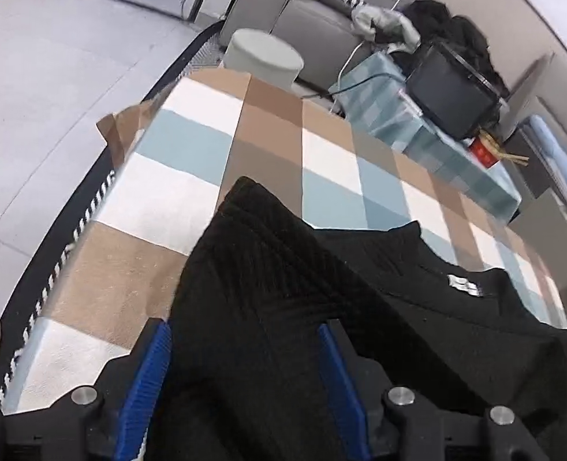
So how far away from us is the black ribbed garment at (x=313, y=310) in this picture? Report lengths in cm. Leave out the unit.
20.6
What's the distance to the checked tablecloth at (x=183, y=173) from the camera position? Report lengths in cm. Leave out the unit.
28.2
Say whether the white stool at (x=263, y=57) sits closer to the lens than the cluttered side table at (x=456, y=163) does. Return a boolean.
false
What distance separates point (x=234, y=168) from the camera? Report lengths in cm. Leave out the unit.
31.5
